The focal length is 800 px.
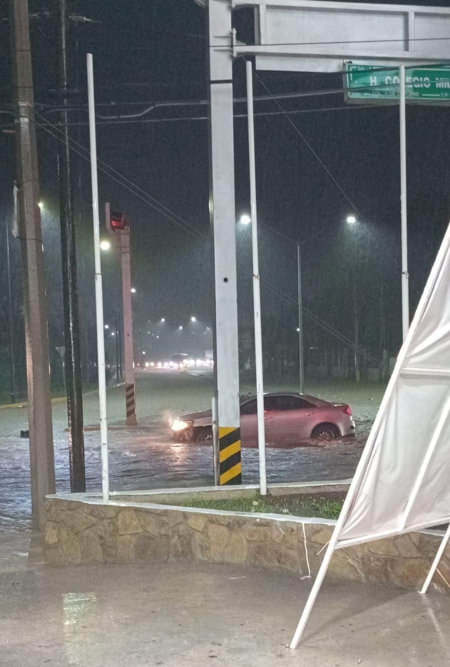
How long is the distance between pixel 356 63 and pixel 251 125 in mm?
2474

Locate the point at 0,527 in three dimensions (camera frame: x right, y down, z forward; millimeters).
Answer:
(-2803, 2416, 9992)

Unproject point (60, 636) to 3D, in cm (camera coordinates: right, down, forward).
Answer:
(-112, 206, 546)

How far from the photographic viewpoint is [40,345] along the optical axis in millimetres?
9391

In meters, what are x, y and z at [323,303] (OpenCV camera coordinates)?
(8.22, -2.47, 67.12)

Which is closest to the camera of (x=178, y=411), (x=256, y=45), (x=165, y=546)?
(x=165, y=546)

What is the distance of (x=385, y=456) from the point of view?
4688mm

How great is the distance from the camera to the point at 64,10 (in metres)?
11.4

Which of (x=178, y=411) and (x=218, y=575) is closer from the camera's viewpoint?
(x=218, y=575)

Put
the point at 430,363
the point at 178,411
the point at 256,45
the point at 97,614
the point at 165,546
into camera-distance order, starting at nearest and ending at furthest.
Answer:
the point at 430,363 → the point at 97,614 → the point at 165,546 → the point at 256,45 → the point at 178,411

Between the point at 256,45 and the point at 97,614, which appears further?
the point at 256,45

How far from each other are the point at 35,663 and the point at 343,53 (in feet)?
25.1

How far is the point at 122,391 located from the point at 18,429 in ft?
79.8

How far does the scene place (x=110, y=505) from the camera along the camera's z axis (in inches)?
294

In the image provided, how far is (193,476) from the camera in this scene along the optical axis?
540 inches

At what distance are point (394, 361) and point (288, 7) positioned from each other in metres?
27.0

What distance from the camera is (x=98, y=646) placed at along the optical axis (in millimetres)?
5207

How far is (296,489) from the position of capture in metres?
8.34

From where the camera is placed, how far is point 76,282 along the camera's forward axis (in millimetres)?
11062

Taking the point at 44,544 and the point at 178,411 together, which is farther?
the point at 178,411

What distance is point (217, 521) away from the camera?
705 centimetres

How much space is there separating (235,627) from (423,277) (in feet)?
172

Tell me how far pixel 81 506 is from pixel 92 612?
1717 millimetres
